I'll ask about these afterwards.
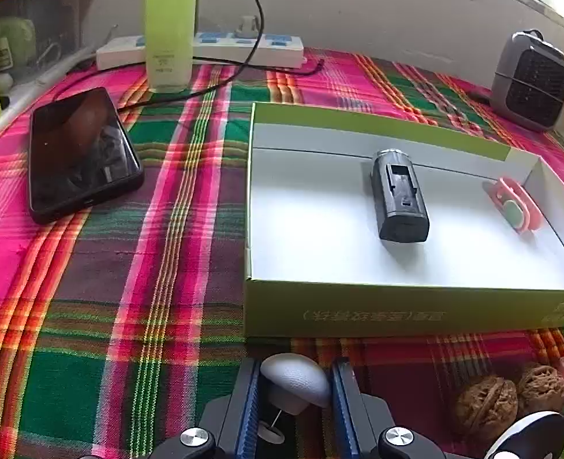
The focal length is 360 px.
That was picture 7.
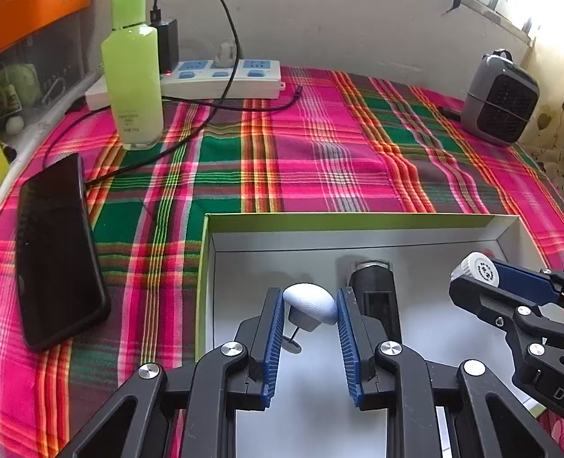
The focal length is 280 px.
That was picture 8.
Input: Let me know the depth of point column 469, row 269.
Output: 12.6 cm
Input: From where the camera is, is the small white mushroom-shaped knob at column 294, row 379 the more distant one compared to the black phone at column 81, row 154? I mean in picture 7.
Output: no
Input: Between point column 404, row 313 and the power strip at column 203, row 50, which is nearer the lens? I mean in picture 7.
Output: point column 404, row 313
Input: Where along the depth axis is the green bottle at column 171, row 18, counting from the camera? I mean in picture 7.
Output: 26.8 cm
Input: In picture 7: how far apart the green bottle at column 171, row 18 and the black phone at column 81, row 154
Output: 15.3 cm
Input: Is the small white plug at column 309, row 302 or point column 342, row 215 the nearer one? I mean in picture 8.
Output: the small white plug at column 309, row 302
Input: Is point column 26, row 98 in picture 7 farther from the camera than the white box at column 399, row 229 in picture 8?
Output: yes
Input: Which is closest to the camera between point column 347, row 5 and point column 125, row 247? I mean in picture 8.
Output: point column 125, row 247
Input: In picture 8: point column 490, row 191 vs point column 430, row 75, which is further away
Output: point column 430, row 75
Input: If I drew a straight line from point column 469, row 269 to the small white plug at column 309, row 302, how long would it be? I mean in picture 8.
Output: 9.4 cm
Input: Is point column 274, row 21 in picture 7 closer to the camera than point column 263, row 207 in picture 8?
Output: no
